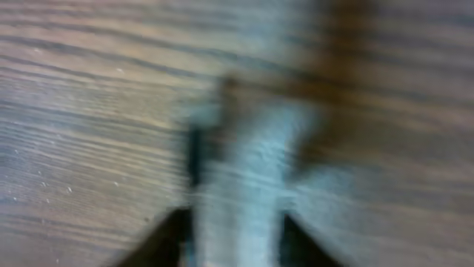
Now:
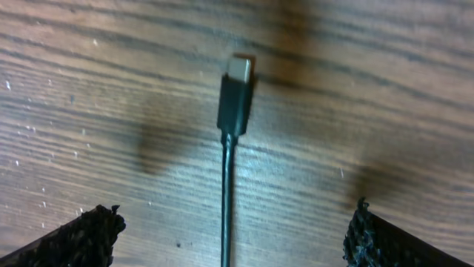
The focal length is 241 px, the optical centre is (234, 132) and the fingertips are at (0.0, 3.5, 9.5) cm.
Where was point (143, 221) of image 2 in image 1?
[114, 198]
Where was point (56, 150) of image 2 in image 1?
[40, 141]
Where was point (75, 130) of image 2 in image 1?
[47, 123]
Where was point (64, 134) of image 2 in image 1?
[40, 127]
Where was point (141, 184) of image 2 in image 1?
[104, 167]
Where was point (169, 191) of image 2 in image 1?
[127, 173]
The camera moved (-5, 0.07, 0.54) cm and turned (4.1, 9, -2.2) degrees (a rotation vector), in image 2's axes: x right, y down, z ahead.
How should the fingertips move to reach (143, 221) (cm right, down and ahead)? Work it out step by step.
Same point in image 1: (114, 198)
Lens distortion: small
Corrected for the turn = (114, 198) rotated by (-4.1, -9, 2.2) degrees = (55, 219)
Disparity in x = 55 − 143 = -88 px
Pixels from centre = 55 − 234 = -179 px
Depth = (focal length × move right − pixels from centre × move ahead) / disparity = (241 × (-5) − (-179) × 0.54) / (-88) = (-1205 − (-96.66)) / (-88) = -1108.34 / (-88) = 12.6 cm
Right of the camera = (x − centre x) × depth / focal length = (143 − 234) × 12.6 / 241 = -4.8 cm
Down from the camera = (y − centre y) × depth / focal length = (221 − 132) × 12.6 / 241 = 4.7 cm
Offset = (right, down, depth) − fingertips = (-4.8, 4.7, 12.6) − (0.0, 3.5, 9.5) = (-4.8, 1.2, 3.1) cm
Is that point where the fingertips would close? no
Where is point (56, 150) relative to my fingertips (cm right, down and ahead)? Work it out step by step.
Same point in image 1: (40, 141)
Lens distortion: small
Corrected for the turn = (40, 141) rotated by (-4.1, -9, 2.2) degrees = (-34, 152)
Disparity in x = -34 − 56 = -90 px
Pixels from centre = -34 − 234 = -268 px
Depth = (focal length × move right − pixels from centre × move ahead) / disparity = (241 × (-5) − (-268) × 0.54) / (-90) = (-1205 − (-144.72)) / (-90) = -1060.28 / (-90) = 11.8 cm
Right of the camera = (x − centre x) × depth / focal length = (56 − 234) × 11.8 / 241 = -8.7 cm
Down from the camera = (y − centre y) × depth / focal length = (150 − 132) × 11.8 / 241 = 0.9 cm
Offset = (right, down, depth) − fingertips = (-8.7, 0.9, 11.8) − (0.0, 3.5, 9.5) = (-8.7, -2.6, 2.3) cm
Is that point where the fingertips would close? no
